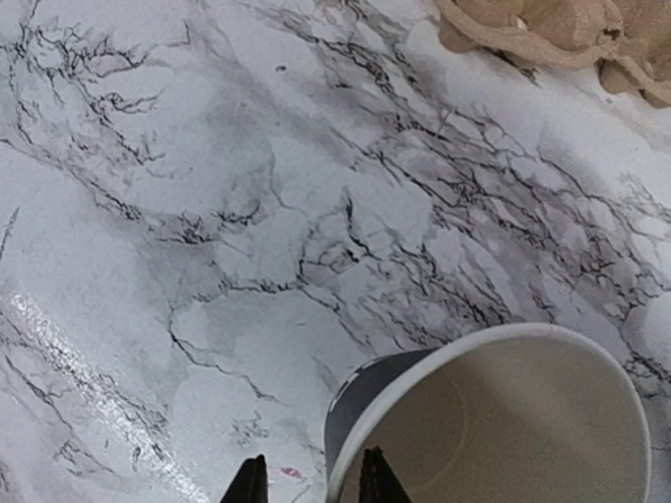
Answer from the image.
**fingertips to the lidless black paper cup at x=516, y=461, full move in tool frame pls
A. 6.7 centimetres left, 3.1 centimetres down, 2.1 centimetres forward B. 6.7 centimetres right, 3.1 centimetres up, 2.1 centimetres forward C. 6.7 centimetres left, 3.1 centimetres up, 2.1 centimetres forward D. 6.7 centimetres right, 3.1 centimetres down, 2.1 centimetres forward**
D.

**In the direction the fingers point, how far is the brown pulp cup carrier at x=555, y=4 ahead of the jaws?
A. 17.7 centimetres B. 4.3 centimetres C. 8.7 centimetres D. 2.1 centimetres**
A.

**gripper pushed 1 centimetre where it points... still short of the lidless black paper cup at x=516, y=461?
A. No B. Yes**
B.

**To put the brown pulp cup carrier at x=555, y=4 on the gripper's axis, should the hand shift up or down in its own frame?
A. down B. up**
B.

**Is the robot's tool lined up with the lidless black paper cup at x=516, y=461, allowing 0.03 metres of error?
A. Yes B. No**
B.

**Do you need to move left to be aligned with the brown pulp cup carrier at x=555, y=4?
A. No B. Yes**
A.

